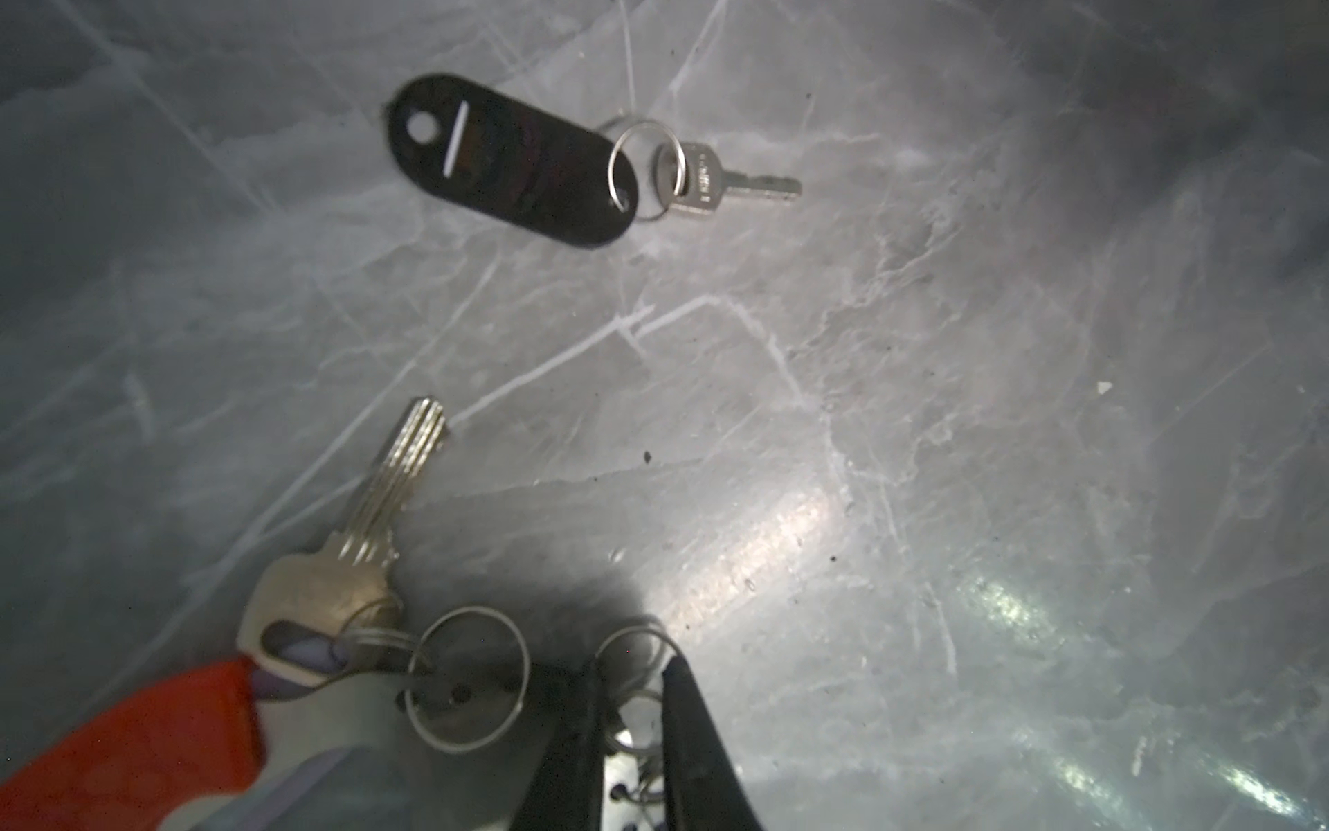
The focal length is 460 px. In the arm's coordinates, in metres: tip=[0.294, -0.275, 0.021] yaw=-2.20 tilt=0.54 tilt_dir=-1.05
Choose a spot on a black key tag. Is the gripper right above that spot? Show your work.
Black key tag: pixel (491, 154)
Spot straight below the gripper: (622, 664)
Offset right in the picture ≈ -0.028 m
Offset up in the picture ≈ 0.100 m
Picture right, in the arm's axes = (cos(yaw), sin(yaw)) = (cos(-2.20), sin(-2.20)) = (-0.589, -0.808)
Picture up, in the arm's axes = (-sin(yaw), cos(yaw)) = (0.808, -0.589)
Move = offset right × picture right + offset up × picture up = -0.028 × (-0.589, -0.808) + 0.100 × (0.808, -0.589) = (0.097, -0.036) m
Target = tip + move = (0.294, -0.275) + (0.097, -0.036) = (0.391, -0.311) m
Length of the move = √(0.097² + (-0.036)²) = 0.103 m
Lined up (within 0.02 m)? 0.103 ≥ 0.02, so no
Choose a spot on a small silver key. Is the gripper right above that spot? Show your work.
Small silver key: pixel (708, 180)
Spot straight below the gripper: (622, 664)
Offset right in the picture ≈ 0.018 m
Offset up in the picture ≈ 0.101 m
Picture right, in the arm's axes = (cos(yaw), sin(yaw)) = (cos(-2.20), sin(-2.20)) = (-0.589, -0.808)
Picture up, in the arm's axes = (-sin(yaw), cos(yaw)) = (0.808, -0.589)
Move = offset right × picture right + offset up × picture up = 0.018 × (-0.589, -0.808) + 0.101 × (0.808, -0.589) = (0.071, -0.074) m
Target = tip + move = (0.294, -0.275) + (0.071, -0.074) = (0.365, -0.349) m
Length of the move = √(0.071² + (-0.074)²) = 0.103 m
Lined up (within 0.02 m)? 0.103 ≥ 0.02, so no
